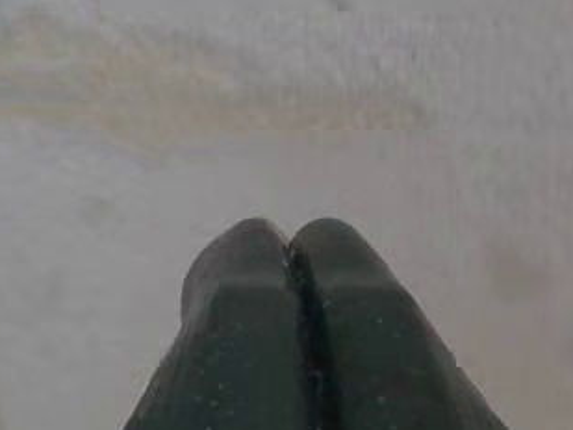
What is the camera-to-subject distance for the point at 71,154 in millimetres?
215

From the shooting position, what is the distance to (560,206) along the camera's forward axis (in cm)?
19.4

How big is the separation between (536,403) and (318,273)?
0.18m

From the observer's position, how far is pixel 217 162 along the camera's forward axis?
208 mm

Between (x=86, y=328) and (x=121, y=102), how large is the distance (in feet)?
0.30

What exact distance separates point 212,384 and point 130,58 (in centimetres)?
14.6

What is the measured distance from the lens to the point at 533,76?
0.582 ft

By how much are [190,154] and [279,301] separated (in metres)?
0.14

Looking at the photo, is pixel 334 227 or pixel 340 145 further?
pixel 340 145

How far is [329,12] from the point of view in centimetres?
17.7

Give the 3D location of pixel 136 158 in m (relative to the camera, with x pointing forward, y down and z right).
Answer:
(0.212, -0.016, -0.044)

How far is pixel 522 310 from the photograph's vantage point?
0.21 metres

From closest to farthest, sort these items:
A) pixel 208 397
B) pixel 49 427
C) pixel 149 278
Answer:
pixel 208 397, pixel 149 278, pixel 49 427

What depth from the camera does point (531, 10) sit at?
169 mm

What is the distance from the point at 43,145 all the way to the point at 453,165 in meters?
0.12

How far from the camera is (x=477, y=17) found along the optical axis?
0.17 metres

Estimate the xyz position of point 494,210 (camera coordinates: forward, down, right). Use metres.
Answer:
(0.199, -0.001, 0.053)

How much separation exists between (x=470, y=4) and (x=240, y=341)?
4.98 inches

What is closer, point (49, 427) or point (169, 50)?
point (169, 50)

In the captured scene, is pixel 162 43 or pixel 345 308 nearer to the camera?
pixel 345 308

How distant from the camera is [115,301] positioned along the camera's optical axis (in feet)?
0.80

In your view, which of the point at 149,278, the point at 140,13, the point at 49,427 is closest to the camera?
the point at 140,13

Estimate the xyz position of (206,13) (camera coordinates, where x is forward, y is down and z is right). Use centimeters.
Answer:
(18.3, -5.0, -2.0)
